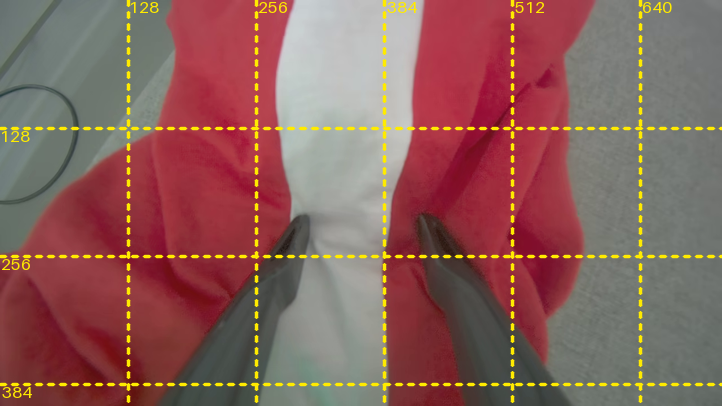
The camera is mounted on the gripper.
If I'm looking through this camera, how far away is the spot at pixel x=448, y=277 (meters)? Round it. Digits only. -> 0.08
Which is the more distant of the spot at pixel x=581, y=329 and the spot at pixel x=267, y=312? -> spot at pixel x=581, y=329
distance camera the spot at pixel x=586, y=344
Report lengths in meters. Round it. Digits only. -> 0.10
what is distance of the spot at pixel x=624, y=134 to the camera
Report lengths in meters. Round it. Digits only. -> 0.12
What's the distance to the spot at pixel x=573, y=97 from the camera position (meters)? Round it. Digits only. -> 0.12
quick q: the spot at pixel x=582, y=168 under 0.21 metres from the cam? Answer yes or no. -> yes
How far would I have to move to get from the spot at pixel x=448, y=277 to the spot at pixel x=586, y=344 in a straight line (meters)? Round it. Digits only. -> 0.07
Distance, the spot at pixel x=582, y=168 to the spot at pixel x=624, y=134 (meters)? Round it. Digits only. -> 0.03
